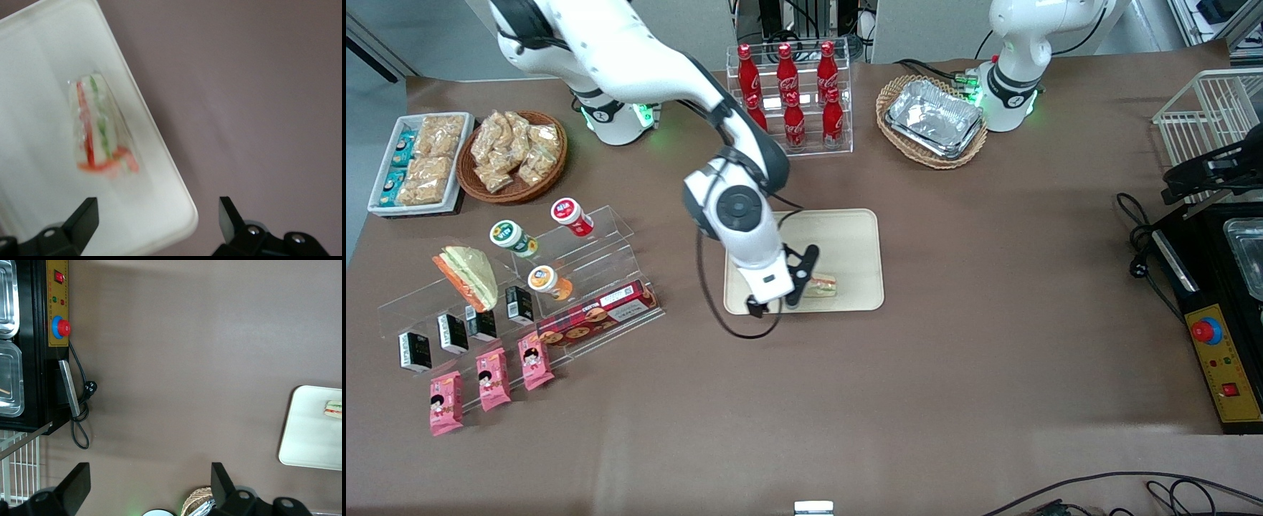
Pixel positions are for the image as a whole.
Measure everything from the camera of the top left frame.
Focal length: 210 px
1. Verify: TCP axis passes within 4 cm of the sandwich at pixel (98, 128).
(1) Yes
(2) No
(2) No
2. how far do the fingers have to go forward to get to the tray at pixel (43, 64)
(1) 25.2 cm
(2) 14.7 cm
(2) 14.7 cm
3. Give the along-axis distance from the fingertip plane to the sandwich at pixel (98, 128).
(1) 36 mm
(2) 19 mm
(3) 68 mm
(3) 68 mm
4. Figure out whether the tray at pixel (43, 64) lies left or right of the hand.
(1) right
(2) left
(2) left
